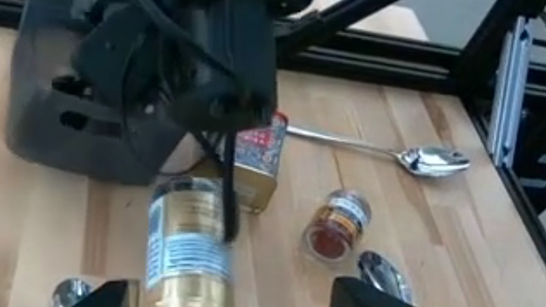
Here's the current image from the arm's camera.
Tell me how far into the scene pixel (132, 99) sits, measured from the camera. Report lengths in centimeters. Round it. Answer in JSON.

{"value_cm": 36}

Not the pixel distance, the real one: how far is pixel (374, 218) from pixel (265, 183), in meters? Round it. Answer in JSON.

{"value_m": 0.12}

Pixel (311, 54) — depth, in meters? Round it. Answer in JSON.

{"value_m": 0.64}

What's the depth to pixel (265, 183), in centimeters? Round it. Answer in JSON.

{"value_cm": 45}

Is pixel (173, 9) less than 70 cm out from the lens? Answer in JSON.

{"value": true}

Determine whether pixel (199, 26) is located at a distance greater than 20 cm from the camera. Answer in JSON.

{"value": true}

